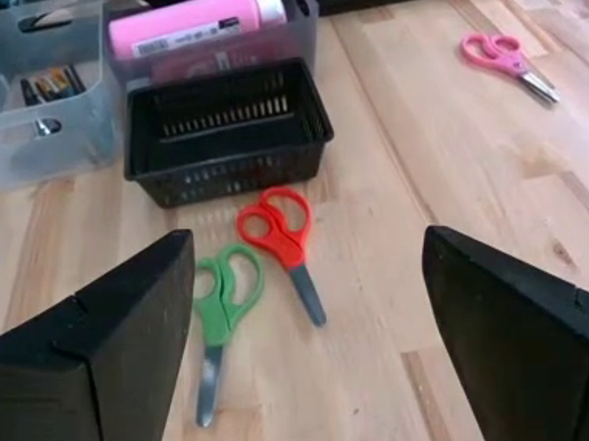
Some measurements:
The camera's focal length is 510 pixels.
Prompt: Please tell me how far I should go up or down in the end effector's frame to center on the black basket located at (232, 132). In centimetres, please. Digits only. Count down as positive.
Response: 7.5

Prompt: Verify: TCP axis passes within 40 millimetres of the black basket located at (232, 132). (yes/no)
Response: no

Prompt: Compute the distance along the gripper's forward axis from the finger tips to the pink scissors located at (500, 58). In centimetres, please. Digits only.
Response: 39.7

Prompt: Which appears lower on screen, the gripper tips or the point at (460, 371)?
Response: the point at (460, 371)

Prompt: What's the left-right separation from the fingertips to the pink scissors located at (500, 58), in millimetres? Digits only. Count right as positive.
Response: 209

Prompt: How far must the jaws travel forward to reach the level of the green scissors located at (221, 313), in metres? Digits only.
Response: 0.178

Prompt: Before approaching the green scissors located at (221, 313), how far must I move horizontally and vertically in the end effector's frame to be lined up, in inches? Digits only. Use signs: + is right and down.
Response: [-1.7, 5.8]

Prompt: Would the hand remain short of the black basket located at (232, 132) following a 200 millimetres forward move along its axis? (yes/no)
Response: yes

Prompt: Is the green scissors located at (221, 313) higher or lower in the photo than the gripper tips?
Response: lower

